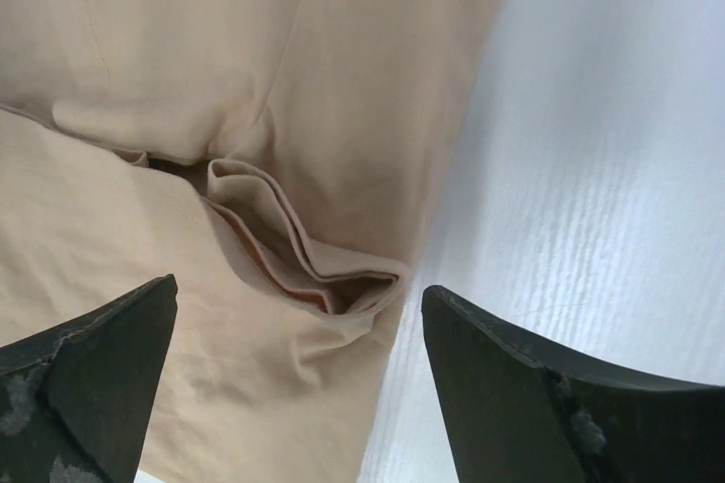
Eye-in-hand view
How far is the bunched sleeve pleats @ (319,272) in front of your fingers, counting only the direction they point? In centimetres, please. 2 centimetres.
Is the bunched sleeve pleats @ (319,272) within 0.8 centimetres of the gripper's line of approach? No.
